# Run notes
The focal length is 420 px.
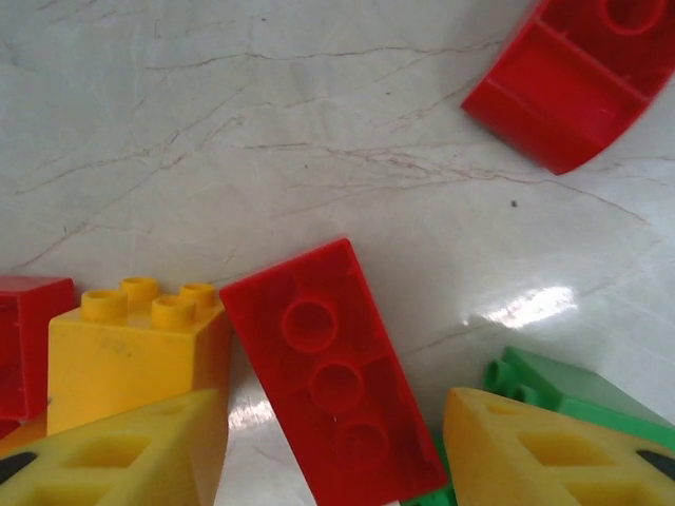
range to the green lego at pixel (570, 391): 9.2 centimeters
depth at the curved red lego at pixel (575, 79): 8.9 centimeters
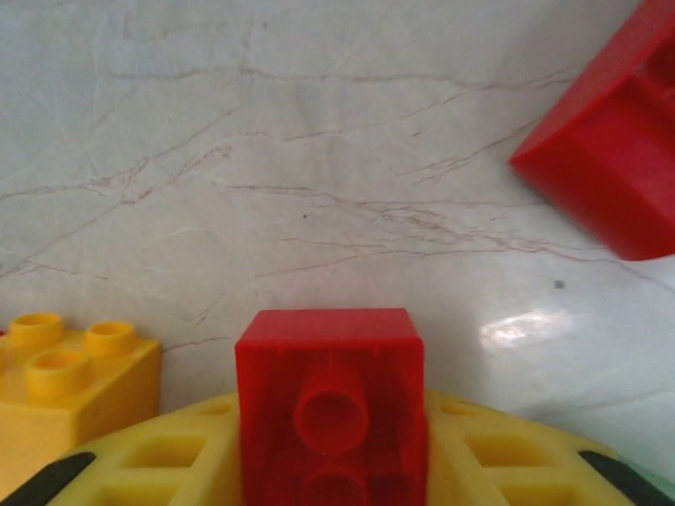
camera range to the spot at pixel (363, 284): 9.1 centimeters
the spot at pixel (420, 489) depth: 7.4 centimeters
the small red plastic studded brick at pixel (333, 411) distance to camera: 6.8 centimeters
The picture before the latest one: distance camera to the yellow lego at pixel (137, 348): 8.8 centimeters
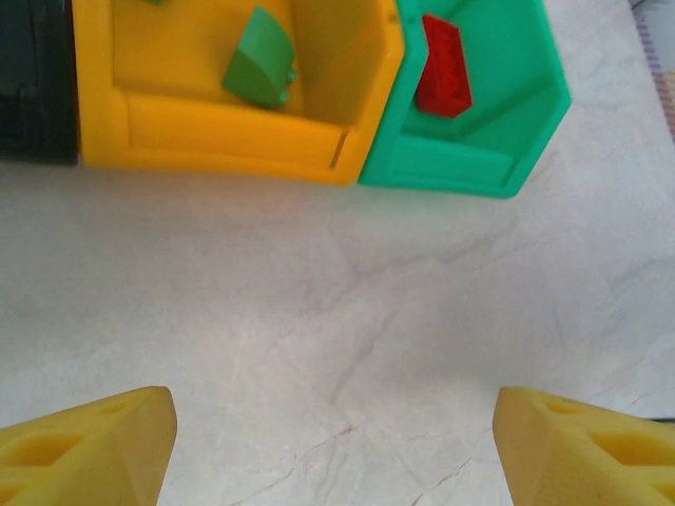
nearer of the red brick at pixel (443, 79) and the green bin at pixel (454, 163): the green bin
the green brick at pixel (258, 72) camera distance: 20.1 centimeters
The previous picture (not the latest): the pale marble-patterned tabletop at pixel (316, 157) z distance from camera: 8.7 centimeters
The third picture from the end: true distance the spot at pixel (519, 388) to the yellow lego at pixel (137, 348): 8.8 centimeters
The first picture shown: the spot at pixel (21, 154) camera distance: 11.3 centimeters
